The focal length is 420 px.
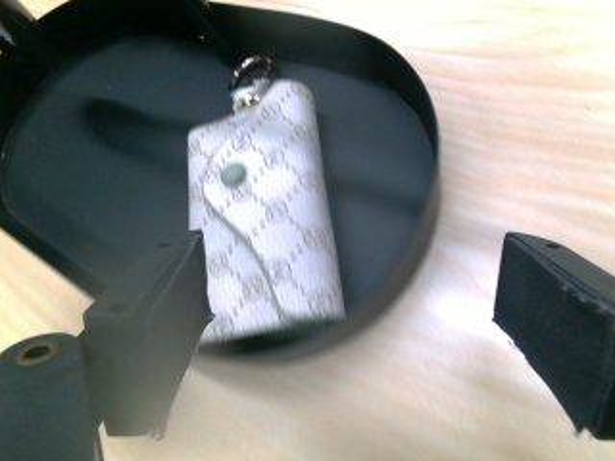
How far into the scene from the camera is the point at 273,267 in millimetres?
148

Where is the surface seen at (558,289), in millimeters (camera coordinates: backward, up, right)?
(-77, -11, 47)

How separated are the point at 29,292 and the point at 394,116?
20.6 cm

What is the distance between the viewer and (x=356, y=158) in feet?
0.601

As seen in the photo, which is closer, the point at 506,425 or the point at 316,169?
the point at 506,425

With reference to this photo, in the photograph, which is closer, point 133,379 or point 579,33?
point 133,379

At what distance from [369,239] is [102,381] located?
117 mm

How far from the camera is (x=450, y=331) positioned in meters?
0.147

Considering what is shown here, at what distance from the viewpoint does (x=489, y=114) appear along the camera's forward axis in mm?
175

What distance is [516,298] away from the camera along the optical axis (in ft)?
0.300

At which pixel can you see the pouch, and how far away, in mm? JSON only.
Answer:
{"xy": [264, 221], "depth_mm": 157}

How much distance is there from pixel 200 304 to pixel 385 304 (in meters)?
0.078

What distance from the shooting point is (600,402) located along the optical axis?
68 mm

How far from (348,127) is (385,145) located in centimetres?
2.0

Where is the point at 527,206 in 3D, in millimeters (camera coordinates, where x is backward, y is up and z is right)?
(-155, 9, 83)

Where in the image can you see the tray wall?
[408,239]

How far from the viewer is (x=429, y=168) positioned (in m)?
0.169

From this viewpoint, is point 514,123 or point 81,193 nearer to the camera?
point 514,123

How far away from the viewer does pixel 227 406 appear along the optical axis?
0.162 m
